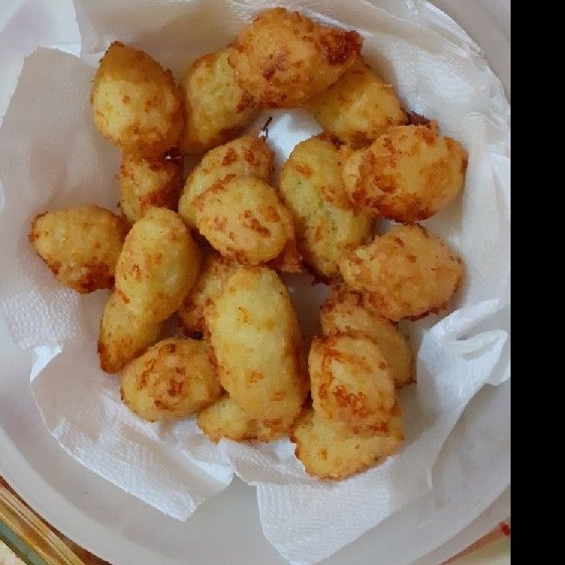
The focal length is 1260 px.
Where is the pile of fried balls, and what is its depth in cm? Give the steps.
Location: (263, 238)
Edges: (231, 44), (307, 471)
Span in pixels = sqrt((307 - 231)^2 + (471 - 44)^2) = 434 px
Actual span: about 16.6 cm
Distance from the camera = focal length * actual span / span in pixels = 1260 * 16.6 / 434 = 48.2 cm
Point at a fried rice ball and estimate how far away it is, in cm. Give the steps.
Location: (259, 343)
Edges: (243, 267), (273, 418)
Span in pixels = sqrt((273 - 243)^2 + (418 - 267)^2) = 154 px
Actual span: about 5.8 cm
Distance from the camera = focal length * actual span / span in pixels = 1260 * 5.8 / 154 = 47.5 cm
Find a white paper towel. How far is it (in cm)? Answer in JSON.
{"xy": [89, 175], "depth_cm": 51.7}
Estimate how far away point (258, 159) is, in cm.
49.7
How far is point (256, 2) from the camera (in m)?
0.486
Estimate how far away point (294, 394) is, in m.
0.480
